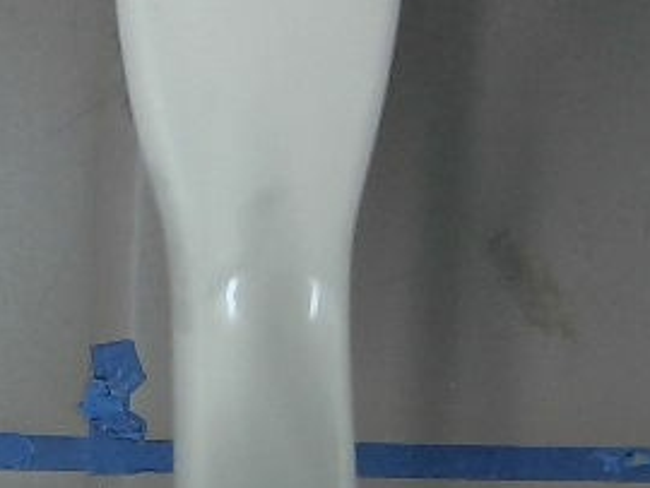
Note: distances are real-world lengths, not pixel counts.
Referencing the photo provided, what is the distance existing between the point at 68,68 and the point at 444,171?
94 millimetres

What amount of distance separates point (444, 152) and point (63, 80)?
3.65 inches

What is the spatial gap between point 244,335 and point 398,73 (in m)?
0.14

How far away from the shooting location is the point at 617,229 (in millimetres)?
290

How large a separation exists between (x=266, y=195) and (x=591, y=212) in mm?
157

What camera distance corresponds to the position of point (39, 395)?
0.896 ft

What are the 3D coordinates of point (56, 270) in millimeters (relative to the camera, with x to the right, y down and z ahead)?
(-65, 6, 266)

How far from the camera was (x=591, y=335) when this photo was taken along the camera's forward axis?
29.6 centimetres

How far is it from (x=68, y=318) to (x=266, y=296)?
0.13 m

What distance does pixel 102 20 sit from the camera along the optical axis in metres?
0.25

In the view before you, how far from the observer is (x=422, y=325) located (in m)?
0.29

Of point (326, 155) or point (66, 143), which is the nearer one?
point (326, 155)

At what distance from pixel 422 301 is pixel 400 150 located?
39 millimetres

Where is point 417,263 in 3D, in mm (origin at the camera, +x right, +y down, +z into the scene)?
(23, 5, 282)

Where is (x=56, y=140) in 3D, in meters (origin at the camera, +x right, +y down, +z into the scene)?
(-0.063, -0.024, 0.258)

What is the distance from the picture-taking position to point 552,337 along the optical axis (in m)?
0.29

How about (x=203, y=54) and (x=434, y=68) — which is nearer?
(x=203, y=54)

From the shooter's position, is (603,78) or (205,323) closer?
(205,323)

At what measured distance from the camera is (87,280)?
26.8 cm

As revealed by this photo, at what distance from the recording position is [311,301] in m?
0.15

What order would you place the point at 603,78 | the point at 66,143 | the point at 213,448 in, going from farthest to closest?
the point at 603,78
the point at 66,143
the point at 213,448

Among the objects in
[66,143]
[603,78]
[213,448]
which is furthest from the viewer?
[603,78]

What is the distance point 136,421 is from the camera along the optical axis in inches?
11.00
